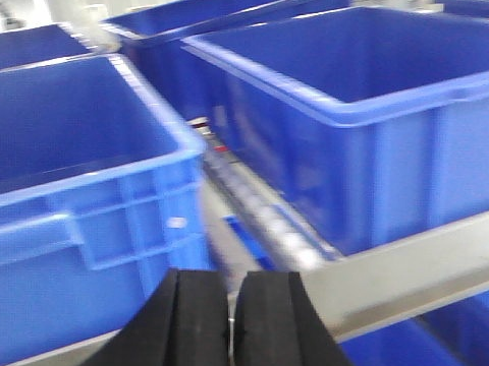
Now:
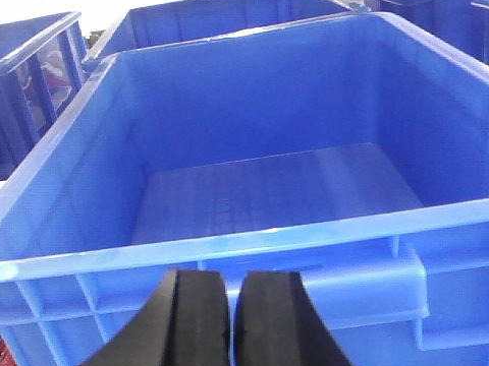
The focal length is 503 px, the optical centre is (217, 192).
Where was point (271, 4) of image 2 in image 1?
[43, 43]
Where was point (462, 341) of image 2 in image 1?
[113, 260]
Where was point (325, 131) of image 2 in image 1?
[85, 149]
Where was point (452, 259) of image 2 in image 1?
[91, 208]
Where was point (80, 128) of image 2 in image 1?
out of view
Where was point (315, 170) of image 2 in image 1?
hidden
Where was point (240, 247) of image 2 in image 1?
out of view
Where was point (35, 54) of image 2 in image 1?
out of view
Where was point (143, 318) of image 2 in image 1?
on the gripper
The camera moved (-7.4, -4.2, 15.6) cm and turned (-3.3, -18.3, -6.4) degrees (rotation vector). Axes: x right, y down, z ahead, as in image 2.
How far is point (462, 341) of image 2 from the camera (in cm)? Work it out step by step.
Match in image 1: (113, 260)
Lens distortion: small
Without the rotation = (113, 260) rotated by (3.3, 18.3, 6.4) degrees = (270, 227)
Parallax in x = 270 − 462 = -192 px
Pixels from centre = 270 − 217 = 53 px
Depth = (focal length × move right − pixels from centre × move ahead) / parallax = (503 × (-7.4) − 53 × 15.6) / (-192) = (-3722.2 − 826.8) / (-192) = -4549 / (-192) = 23.7 cm
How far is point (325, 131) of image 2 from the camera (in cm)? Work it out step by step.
Match in image 1: (85, 149)
Lens distortion: small
Without the rotation = (85, 149) rotated by (3.3, 18.3, 6.4) degrees = (255, 116)
Parallax in x = 255 − 325 = -70 px
Pixels from centre = 255 − 217 = 38 px
Depth = (focal length × move right − pixels from centre × move ahead) / parallax = (503 × (-7.4) − 38 × 15.6) / (-70) = (-3722.2 − 592.8) / (-70) = -4315 / (-70) = 61.6 cm
